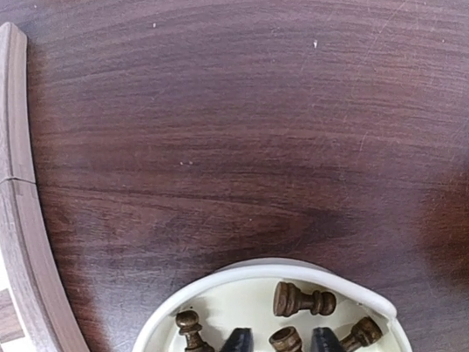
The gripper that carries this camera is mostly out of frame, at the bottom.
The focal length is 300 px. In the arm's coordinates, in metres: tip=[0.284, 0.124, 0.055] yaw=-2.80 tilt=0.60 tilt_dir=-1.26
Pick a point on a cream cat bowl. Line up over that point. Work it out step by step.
Cream cat bowl: pixel (231, 299)
Spot straight below the gripper: (281, 320)
Offset right in the image ≈ -0.022 m
Offset up in the image ≈ 0.009 m
Image right, in the arm's axes = (cos(yaw), sin(yaw)) = (cos(-2.80), sin(-2.80)) = (-0.942, -0.335)
Image up, in the arm's axes = (-sin(yaw), cos(yaw)) = (0.335, -0.942)
Move = offset right * image right + offset up * image up = -0.022 * (-0.942, -0.335) + 0.009 * (0.335, -0.942) = (0.024, -0.001) m
Goal = tip + move = (0.284, 0.124) + (0.024, -0.001) = (0.308, 0.123) m
Length of the move = sqrt(0.024^2 + (-0.001)^2) = 0.024 m
Already lined up (within 0.02 m)? 0.024 >= 0.02, so no
